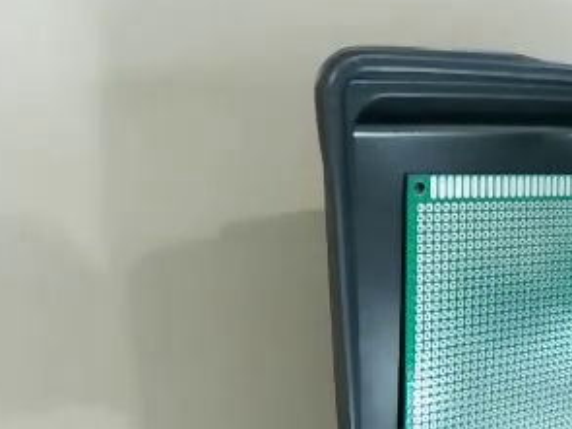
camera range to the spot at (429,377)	168 millimeters
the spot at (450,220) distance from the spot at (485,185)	13 millimeters
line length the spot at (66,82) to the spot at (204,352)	80 millimeters
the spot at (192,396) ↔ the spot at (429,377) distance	65 millimeters
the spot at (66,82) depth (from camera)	171 millimeters
